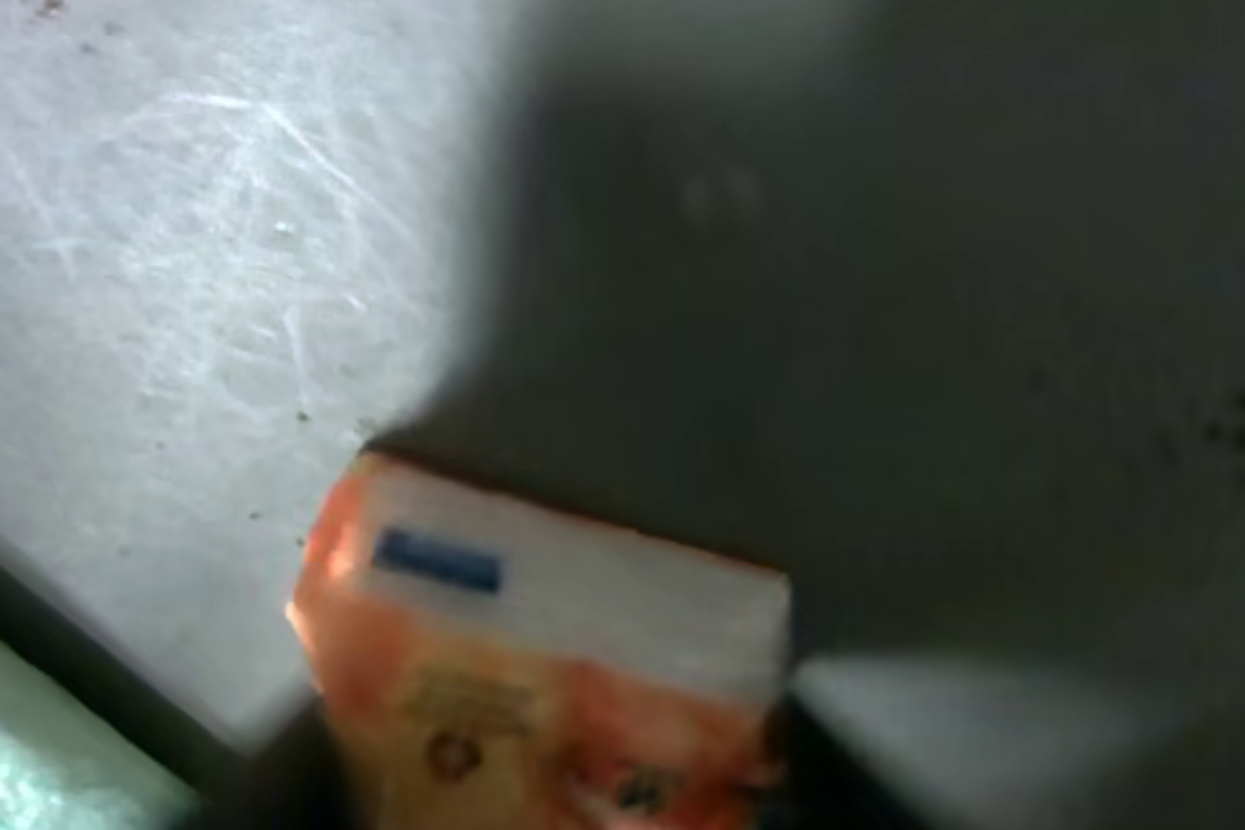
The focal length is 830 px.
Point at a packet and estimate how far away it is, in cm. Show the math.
Pixel: (545, 651)
Edges: (302, 636), (773, 775)
Span in the image = sqrt((773 - 302)^2 + (775 - 636)^2) = 491 px
Physical span: about 4.3 cm
Depth = focal length * physical span / span in the image = 830 * 4.3 / 491 = 7.3 cm
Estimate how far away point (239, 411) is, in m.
0.087
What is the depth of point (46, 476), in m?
0.093
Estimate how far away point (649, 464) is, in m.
0.087
